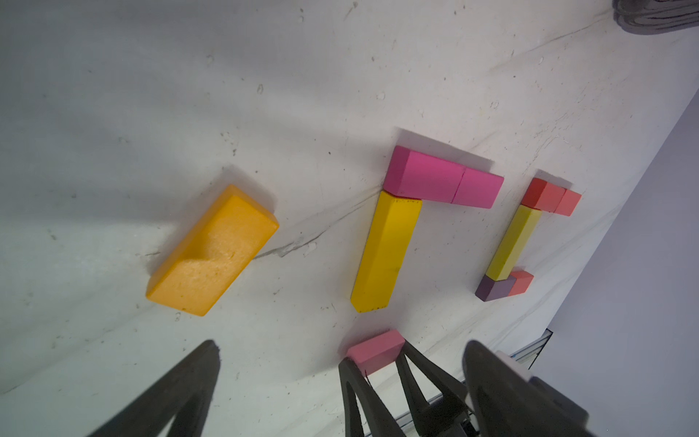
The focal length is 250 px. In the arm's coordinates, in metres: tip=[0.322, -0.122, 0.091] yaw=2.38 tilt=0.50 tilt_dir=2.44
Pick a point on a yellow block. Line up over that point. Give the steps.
Yellow block: pixel (397, 214)
Where the gripper would land: (288, 255)
Offset right in the image: about 0.072 m
Offset up in the image: about 0.016 m
Image right, in the arm's axes = (cos(yaw), sin(yaw)) = (cos(2.38), sin(2.38)) = (-0.724, 0.690)
Image up, in the arm's axes = (-sin(yaw), cos(yaw)) = (-0.690, -0.724)
Move = offset right * image right + offset up * image up = 0.072 * (-0.724, 0.690) + 0.016 * (-0.690, -0.724) = (-0.063, 0.038) m
Goal = tip + move = (0.322, -0.122) + (-0.063, 0.038) = (0.259, -0.084) m
Length of the move = sqrt((-0.063)^2 + 0.038^2) = 0.074 m
Lined up already (within 0.02 m)? 0.074 >= 0.02, so no
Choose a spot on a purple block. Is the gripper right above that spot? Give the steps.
Purple block: pixel (491, 290)
Where the gripper would land: (288, 255)
Offset right in the image: about 0.238 m
Offset up in the image: about -0.119 m
Image right, in the arm's axes = (cos(yaw), sin(yaw)) = (cos(2.38), sin(2.38)) = (-0.724, 0.690)
Image up, in the arm's axes = (-sin(yaw), cos(yaw)) = (-0.690, -0.724)
Move = offset right * image right + offset up * image up = 0.238 * (-0.724, 0.690) + (-0.119) * (-0.690, -0.724) = (-0.090, 0.250) m
Goal = tip + move = (0.322, -0.122) + (-0.090, 0.250) = (0.232, 0.128) m
Length of the move = sqrt((-0.090)^2 + 0.250^2) = 0.266 m
Lined up (within 0.02 m)? 0.266 >= 0.02, so no
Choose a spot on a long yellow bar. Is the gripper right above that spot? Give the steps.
Long yellow bar: pixel (525, 220)
Where the gripper would land: (288, 255)
Offset right in the image: about 0.260 m
Offset up in the image: about -0.035 m, after correcting for the viewing angle (in raw pixels, the point is above the landing spot)
Image right, in the arm's axes = (cos(yaw), sin(yaw)) = (cos(2.38), sin(2.38)) = (-0.724, 0.690)
Image up, in the arm's axes = (-sin(yaw), cos(yaw)) = (-0.690, -0.724)
Move = offset right * image right + offset up * image up = 0.260 * (-0.724, 0.690) + (-0.035) * (-0.690, -0.724) = (-0.164, 0.205) m
Goal = tip + move = (0.322, -0.122) + (-0.164, 0.205) = (0.158, 0.083) m
Length of the move = sqrt((-0.164)^2 + 0.205^2) = 0.263 m
Lined up (within 0.02 m)? 0.263 >= 0.02, so no
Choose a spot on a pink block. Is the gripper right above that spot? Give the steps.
Pink block: pixel (375, 352)
Where the gripper would land: (288, 255)
Offset right in the image: about 0.066 m
Offset up in the image: about -0.114 m
Image right, in the arm's axes = (cos(yaw), sin(yaw)) = (cos(2.38), sin(2.38)) = (-0.724, 0.690)
Image up, in the arm's axes = (-sin(yaw), cos(yaw)) = (-0.690, -0.724)
Move = offset right * image right + offset up * image up = 0.066 * (-0.724, 0.690) + (-0.114) * (-0.690, -0.724) = (0.031, 0.128) m
Goal = tip + move = (0.322, -0.122) + (0.031, 0.128) = (0.353, 0.006) m
Length of the move = sqrt(0.031^2 + 0.128^2) = 0.132 m
Lined up (within 0.02 m)? 0.132 >= 0.02, so no
